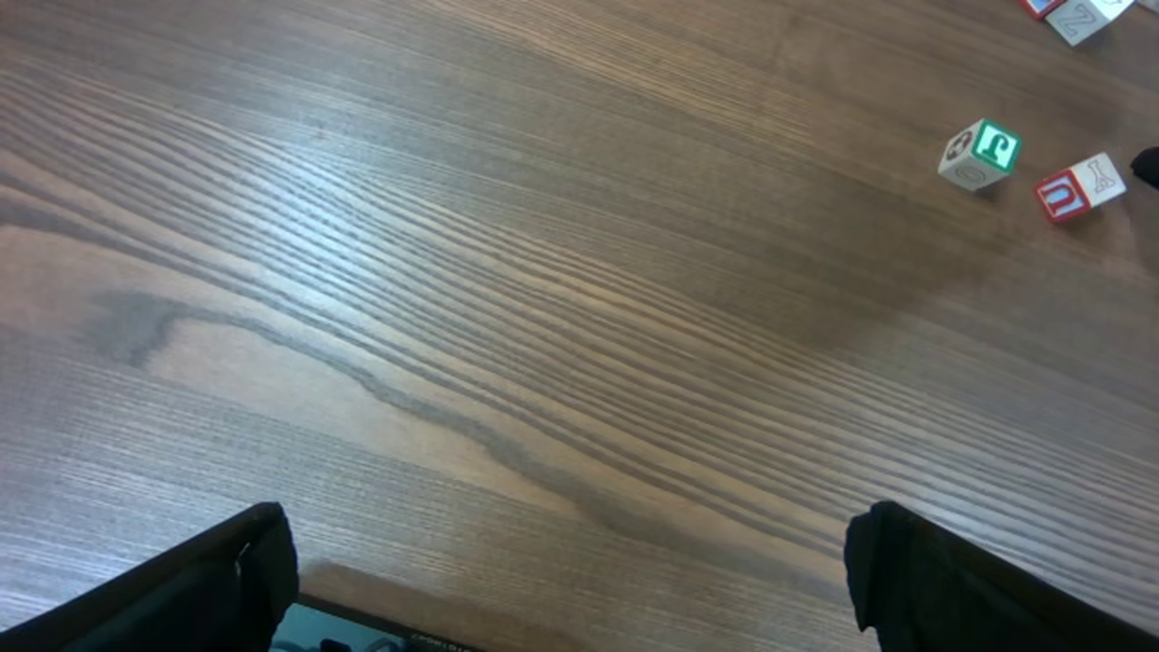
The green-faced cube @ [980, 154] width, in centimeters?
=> 4 cm.
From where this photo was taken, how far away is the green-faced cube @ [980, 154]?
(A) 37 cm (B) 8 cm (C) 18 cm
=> (A) 37 cm
